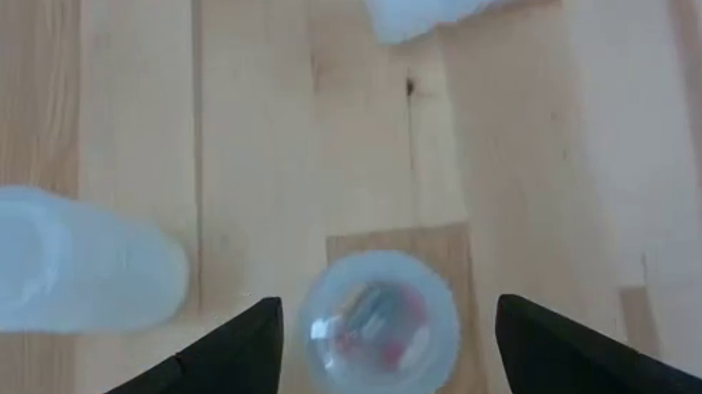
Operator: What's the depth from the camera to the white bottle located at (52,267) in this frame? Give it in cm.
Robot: It's 9.6cm away.
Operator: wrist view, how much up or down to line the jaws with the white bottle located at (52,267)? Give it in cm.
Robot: 1.7cm up relative to the gripper axis.
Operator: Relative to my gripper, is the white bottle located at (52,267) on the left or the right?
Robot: My answer: left.
